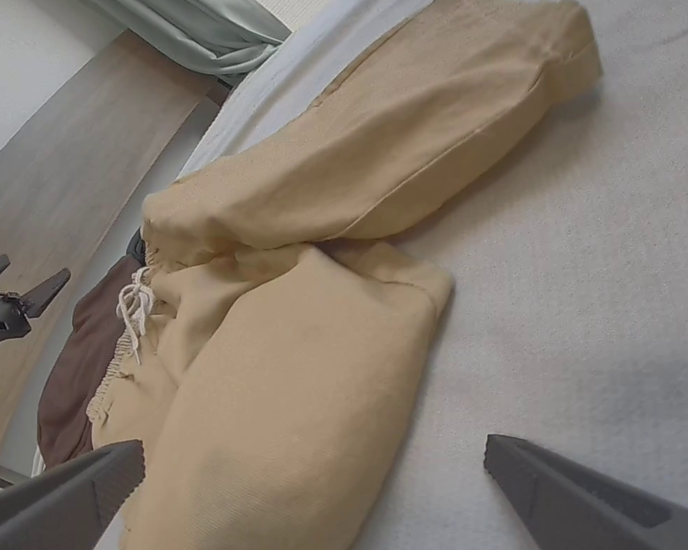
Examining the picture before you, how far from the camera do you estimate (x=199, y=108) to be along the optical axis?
3.893ft

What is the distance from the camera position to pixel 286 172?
0.168 metres

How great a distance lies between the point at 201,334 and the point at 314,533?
11.4 cm

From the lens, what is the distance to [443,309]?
0.119 meters

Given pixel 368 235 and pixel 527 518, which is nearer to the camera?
pixel 527 518

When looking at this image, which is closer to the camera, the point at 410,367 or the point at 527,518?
the point at 527,518

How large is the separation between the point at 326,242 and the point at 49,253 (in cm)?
94.6

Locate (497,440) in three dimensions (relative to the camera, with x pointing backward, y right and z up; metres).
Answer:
(-0.081, 0.037, -0.040)

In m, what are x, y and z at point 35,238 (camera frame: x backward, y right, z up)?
(-0.743, -0.789, 0.088)

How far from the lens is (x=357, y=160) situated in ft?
0.492

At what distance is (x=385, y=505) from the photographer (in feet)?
0.323

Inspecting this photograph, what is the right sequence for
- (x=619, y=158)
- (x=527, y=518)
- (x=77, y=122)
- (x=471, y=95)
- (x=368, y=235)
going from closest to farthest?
(x=527, y=518), (x=619, y=158), (x=471, y=95), (x=368, y=235), (x=77, y=122)

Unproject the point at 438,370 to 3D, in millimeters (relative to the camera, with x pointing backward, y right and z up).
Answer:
(-111, 29, -29)

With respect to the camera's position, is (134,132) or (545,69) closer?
(545,69)

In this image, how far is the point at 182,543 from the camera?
8.3 centimetres

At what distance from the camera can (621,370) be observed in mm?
72

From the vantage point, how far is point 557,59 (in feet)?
0.327

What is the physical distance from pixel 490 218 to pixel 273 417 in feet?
0.322

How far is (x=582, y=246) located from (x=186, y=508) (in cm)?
13.6

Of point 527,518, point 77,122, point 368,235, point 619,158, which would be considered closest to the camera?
point 527,518

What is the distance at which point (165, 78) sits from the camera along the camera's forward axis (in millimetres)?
1081

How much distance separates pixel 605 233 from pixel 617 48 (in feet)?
0.279

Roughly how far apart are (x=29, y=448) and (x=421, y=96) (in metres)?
1.058
